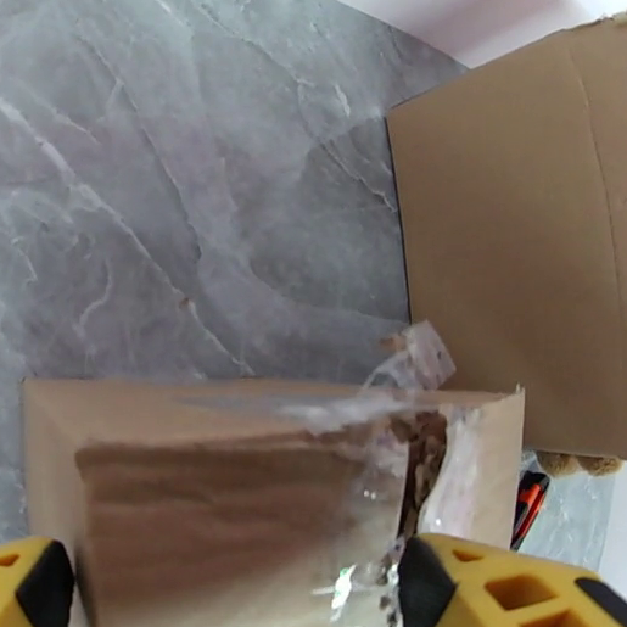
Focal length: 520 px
(1) If the box @ (567, 225) were pushed sideways toward the image's nearest edge, would it go left or right?
Solution: Right.
(2) In the camera image, does the brown plush toy @ (558, 468) fail to be on the gripper's left?
Solution: Yes.
